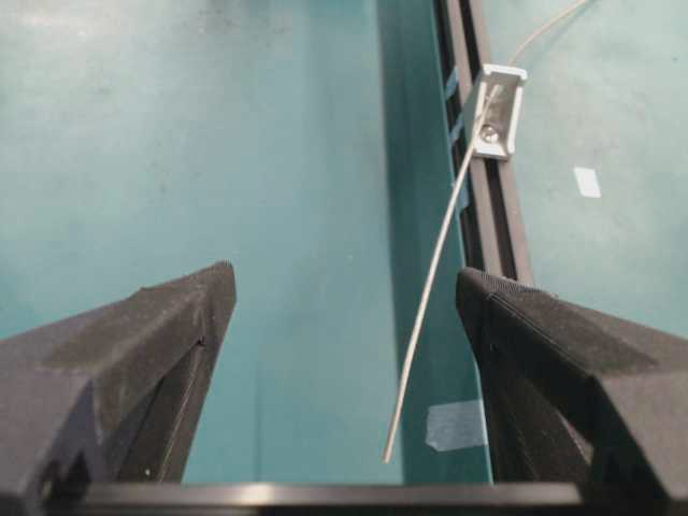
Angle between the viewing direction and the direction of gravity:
34 degrees
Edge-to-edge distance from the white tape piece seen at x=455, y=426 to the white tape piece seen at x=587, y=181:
132 millimeters
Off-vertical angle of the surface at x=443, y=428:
89 degrees
